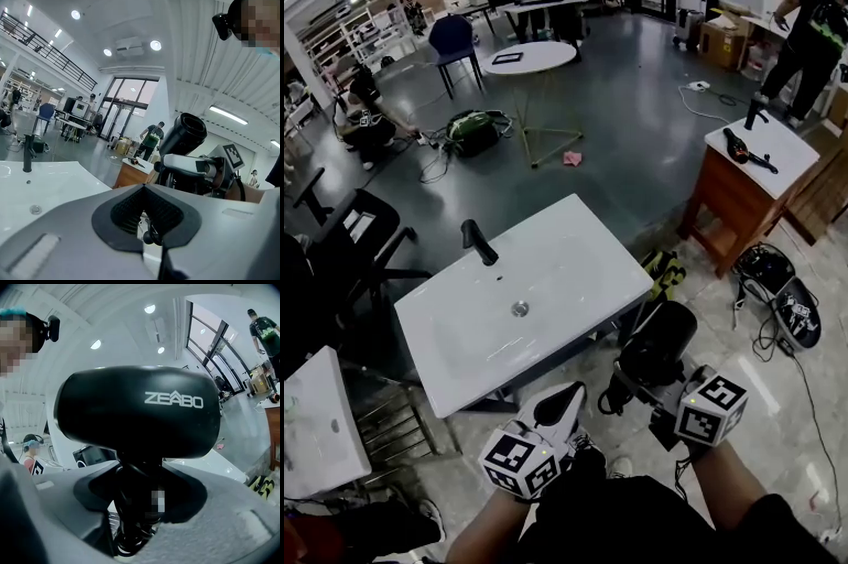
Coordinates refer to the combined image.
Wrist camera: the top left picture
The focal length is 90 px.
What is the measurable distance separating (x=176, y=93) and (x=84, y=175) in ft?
9.714

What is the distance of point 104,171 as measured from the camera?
1.789 m

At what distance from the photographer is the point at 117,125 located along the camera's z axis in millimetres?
4762

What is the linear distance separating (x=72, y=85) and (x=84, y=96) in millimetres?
1042

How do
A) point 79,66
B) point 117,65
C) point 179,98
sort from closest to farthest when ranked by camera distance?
point 179,98, point 79,66, point 117,65

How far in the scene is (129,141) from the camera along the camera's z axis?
3.886 m

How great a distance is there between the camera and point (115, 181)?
1.234m

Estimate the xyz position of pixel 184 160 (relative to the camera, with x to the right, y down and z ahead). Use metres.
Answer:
(0.075, 0.035, 0.140)

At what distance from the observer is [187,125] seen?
0.147 meters

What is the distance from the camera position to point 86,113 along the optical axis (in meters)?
2.339

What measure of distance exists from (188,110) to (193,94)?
42.74 inches

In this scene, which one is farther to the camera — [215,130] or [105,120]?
[105,120]

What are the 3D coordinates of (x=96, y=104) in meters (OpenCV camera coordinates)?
(-2.694, -2.207, 5.148)

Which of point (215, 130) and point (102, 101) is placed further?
point (102, 101)

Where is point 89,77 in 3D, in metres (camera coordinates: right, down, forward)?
(-3.179, -3.919, 4.622)

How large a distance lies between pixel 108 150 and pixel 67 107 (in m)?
2.016

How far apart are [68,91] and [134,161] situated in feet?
18.662

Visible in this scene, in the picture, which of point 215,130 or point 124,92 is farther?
point 124,92

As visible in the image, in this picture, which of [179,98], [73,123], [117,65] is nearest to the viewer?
[73,123]

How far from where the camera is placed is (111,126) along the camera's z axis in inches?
190.16

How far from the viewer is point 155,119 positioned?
4005mm

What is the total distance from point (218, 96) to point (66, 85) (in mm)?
6531

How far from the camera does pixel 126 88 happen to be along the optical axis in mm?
5019
